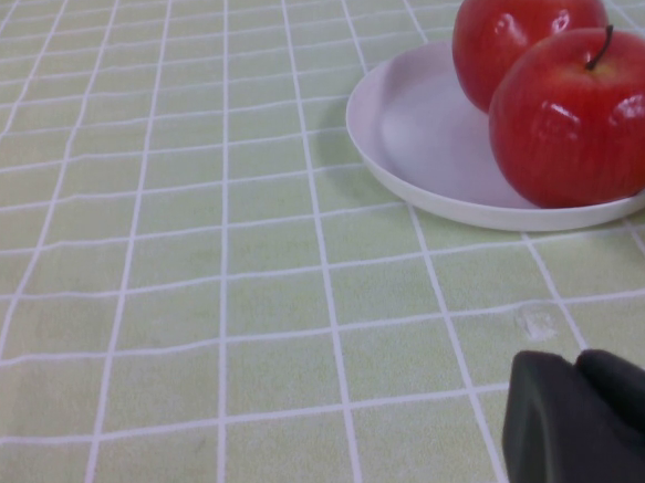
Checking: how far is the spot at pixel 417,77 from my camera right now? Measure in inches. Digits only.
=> 17.0
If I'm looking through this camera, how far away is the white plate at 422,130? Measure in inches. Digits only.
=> 15.6
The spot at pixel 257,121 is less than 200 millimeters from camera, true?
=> No.
